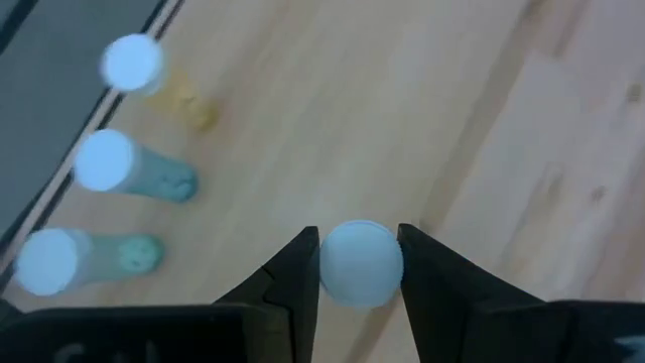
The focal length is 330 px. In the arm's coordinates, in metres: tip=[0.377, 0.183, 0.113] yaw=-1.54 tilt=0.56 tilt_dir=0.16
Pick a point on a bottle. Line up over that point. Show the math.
Bottle: at (360, 263)
Where the gripper would land: (355, 241)
Gap right in the picture ≈ 0.001 m
Gap up in the picture ≈ -0.007 m
Picture right, in the arm's axes = (cos(yaw), sin(yaw)) = (cos(-1.54), sin(-1.54)) = (0.031, -1.000)
Picture up, in the arm's axes = (-sin(yaw), cos(yaw)) = (1.000, 0.031)
Move = gap right × picture right + gap up × picture up = 0.001 × (0.031, -1.000) + (-0.007) × (1.000, 0.031) = (-0.007, -0.001) m
Goal = tip + move = (0.377, 0.183) + (-0.007, -0.001) = (0.370, 0.182) m
Distance to move = √((-0.007)² + (-0.001)²) = 0.007 m
Lined up to begin with (within 0.02 m)? 0.007 < 0.02, so yes
